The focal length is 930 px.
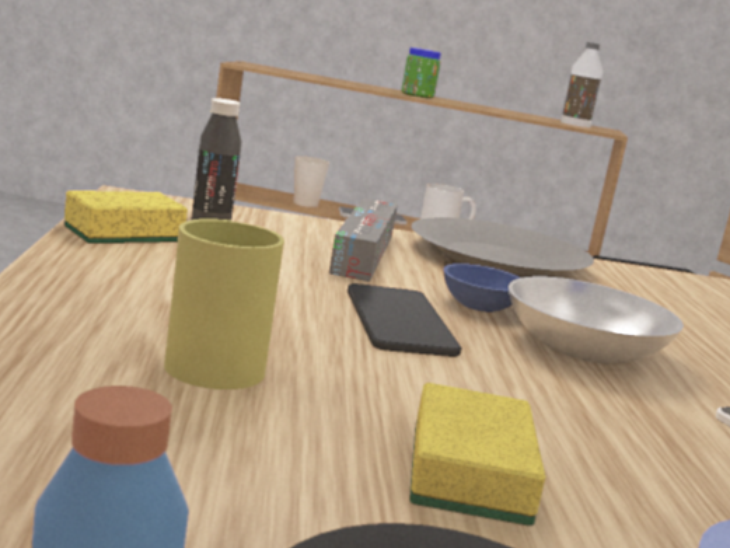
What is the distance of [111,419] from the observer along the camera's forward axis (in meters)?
0.284

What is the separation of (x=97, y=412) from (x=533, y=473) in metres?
0.281

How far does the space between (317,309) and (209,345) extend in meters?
0.215

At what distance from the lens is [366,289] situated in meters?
0.866

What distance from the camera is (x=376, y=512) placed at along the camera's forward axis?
496 millimetres

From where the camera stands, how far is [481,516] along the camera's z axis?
507mm

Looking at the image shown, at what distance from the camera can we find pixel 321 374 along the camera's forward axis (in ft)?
2.194

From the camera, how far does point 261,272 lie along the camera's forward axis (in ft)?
1.978

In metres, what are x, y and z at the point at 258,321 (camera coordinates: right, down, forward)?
(-0.070, 0.031, 0.615)

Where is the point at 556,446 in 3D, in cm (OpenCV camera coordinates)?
(12.7, 11.4, 61.5)

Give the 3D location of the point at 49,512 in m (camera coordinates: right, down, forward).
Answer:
(-0.097, 0.074, 0.289)

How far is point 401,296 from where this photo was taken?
86.2 cm

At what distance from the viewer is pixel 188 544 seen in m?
0.440

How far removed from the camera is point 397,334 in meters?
0.757
